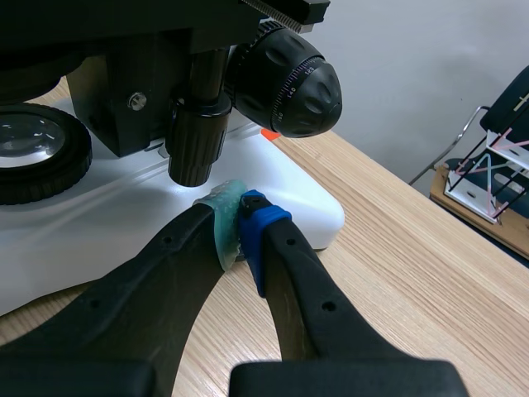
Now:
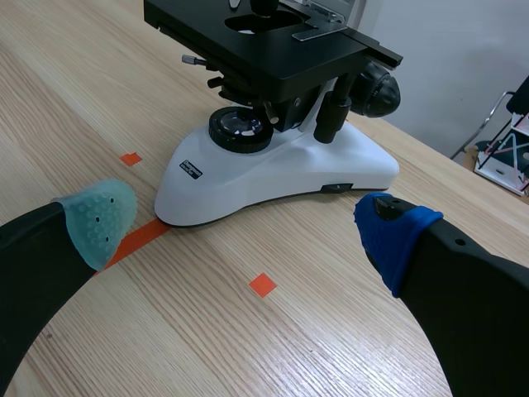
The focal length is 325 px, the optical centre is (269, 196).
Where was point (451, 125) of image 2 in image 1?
[421, 139]
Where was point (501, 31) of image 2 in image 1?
[477, 39]
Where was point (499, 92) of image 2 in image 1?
[475, 106]
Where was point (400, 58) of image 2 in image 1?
[320, 4]
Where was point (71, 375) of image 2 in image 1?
out of view
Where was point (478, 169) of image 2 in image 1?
[448, 191]
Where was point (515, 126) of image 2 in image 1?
[490, 146]
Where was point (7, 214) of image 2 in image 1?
out of view
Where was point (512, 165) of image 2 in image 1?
[485, 188]
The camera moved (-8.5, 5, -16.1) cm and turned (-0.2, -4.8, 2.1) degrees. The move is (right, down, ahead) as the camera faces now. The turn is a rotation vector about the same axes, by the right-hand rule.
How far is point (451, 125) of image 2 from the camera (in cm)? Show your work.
Match in image 1: (421, 139)
Lens distortion: small
With the camera's turn undone = (421, 139) rotated by (0.2, 4.8, -2.1) degrees = (453, 129)
Disparity in y = 129 − 125 = 4 px, too small to triangulate
Depth by eye ≈ 134.4 cm
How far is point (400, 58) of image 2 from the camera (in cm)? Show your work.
Match in image 1: (320, 4)
Lens distortion: small
With the camera's turn undone = (320, 4) rotated by (0.2, 4.8, -2.1) degrees = (341, -3)
Disparity in y = -3 − 58 = -61 px
Pixels from centre = -3 − 196 = -199 px
Depth = (focal length × move down − pixels from centre × move ahead) ÷ disparity = (325 × 5 − (-199) × (-16.1)) ÷ (-61) = (1625 − 3203.9) ÷ (-61) = -1578.9 ÷ (-61) = 25.9 cm
